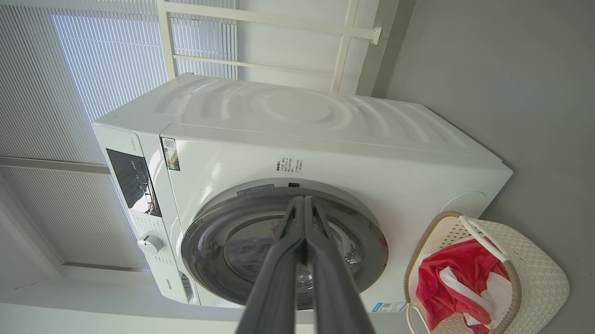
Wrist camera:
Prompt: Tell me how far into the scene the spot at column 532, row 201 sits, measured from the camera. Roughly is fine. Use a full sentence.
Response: The spot at column 532, row 201 appears at a camera distance of 16 inches.

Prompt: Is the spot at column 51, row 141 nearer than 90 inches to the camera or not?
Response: Yes.

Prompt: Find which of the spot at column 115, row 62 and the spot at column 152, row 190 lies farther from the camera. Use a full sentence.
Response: Looking at the spot at column 115, row 62 and the spot at column 152, row 190, the one further back is the spot at column 115, row 62.

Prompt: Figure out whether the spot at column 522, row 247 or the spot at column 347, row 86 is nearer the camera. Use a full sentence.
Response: Of the spot at column 347, row 86 and the spot at column 522, row 247, nearest the camera position is the spot at column 522, row 247.

